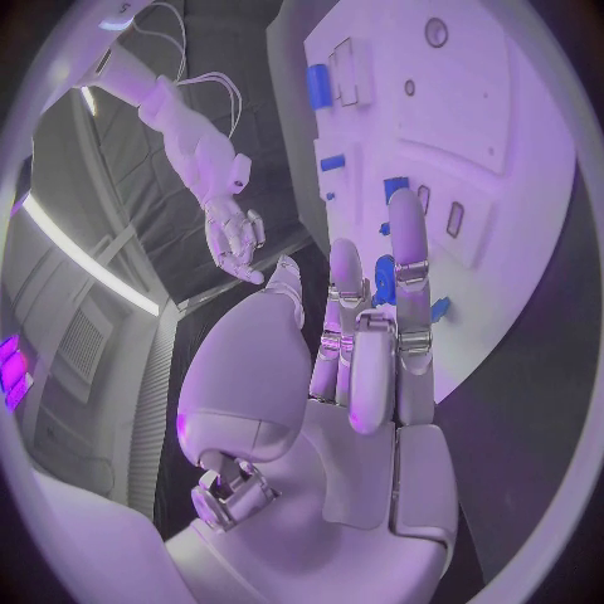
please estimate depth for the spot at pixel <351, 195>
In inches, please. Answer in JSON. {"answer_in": 9.7}
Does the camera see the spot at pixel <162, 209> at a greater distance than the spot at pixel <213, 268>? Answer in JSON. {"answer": false}
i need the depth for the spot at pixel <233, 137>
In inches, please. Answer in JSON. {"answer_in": 30.0}
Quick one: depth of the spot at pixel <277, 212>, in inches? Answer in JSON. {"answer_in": 47.6}
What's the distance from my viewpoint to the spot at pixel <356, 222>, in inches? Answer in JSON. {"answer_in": 10.8}
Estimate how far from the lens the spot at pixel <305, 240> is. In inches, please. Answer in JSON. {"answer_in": 55.4}
